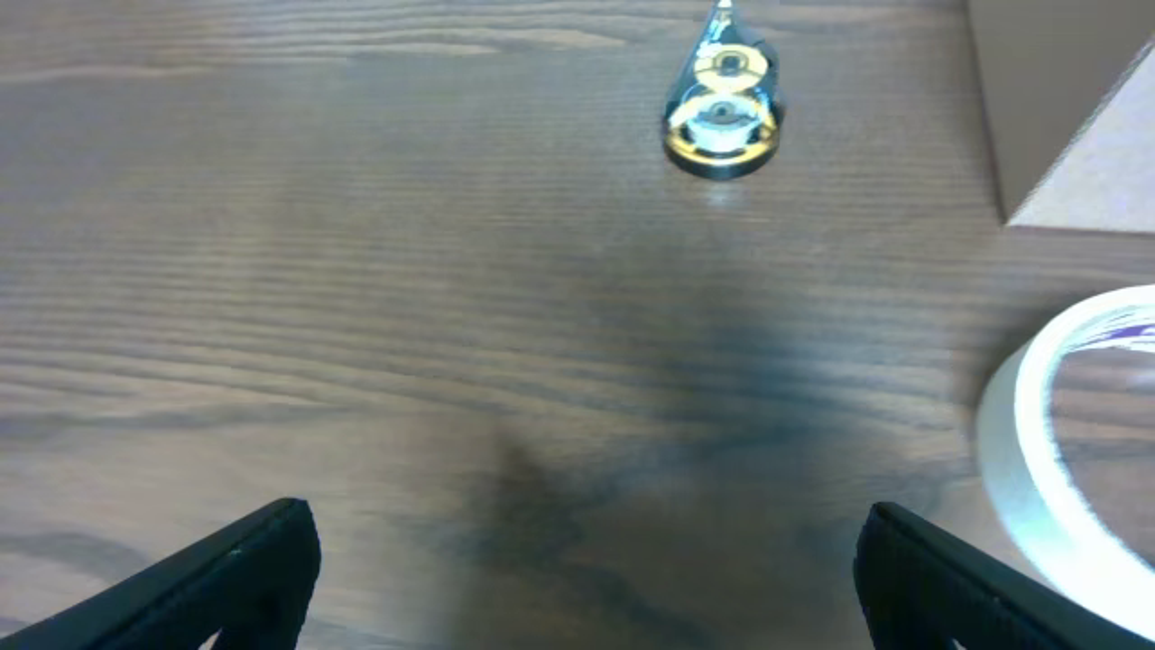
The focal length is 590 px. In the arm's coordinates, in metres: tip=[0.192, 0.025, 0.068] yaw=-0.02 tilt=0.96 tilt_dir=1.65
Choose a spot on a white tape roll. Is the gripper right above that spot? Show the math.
White tape roll: at (1080, 557)
Where the gripper would land: (616, 581)
Offset right in the picture ≈ 0.108 m
Offset up in the picture ≈ 0.002 m
Picture right, in the arm's axes = (cos(yaw), sin(yaw)) = (cos(-0.02), sin(-0.02)) = (1.000, -0.020)
Picture up, in the arm's axes = (-sin(yaw), cos(yaw)) = (0.020, 1.000)
Move = offset right · picture right + offset up · picture up = 0.108 · (1.000, -0.020) + 0.002 · (0.020, 1.000) = (0.108, 0.000) m
New position = tip + move = (0.192, 0.025) + (0.108, 0.000) = (0.300, 0.025) m
Length of the move = √(0.108² + 0.000²) = 0.108 m
Lined up (within 0.02 m)? 0.108 ≥ 0.02, so no
